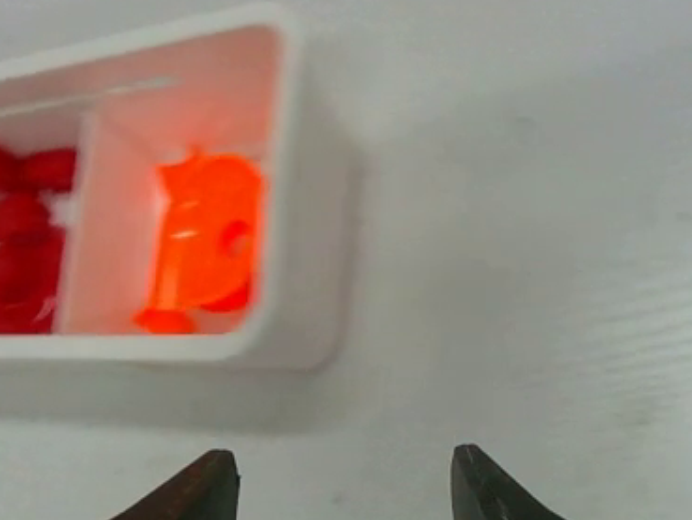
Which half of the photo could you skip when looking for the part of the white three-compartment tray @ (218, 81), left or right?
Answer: right
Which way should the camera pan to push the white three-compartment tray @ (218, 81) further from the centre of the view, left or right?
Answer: right
